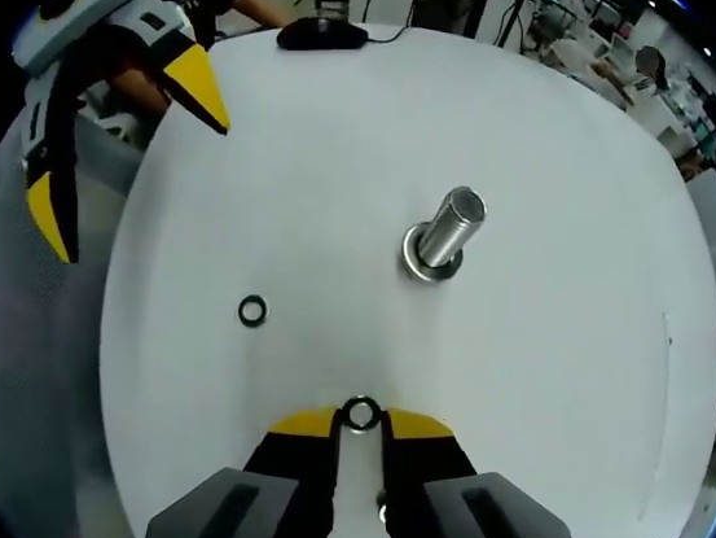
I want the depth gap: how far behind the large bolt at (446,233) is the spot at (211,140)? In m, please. It's 0.078m farther away.
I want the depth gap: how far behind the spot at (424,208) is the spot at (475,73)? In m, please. It's 0.074m farther away.
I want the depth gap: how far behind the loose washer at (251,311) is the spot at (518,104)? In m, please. It's 0.087m farther away.
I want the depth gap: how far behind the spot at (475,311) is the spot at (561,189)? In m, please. It's 0.041m farther away.
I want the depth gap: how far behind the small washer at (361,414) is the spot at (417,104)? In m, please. It's 0.083m farther away.
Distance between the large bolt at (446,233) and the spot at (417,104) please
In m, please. The distance is about 0.170m.
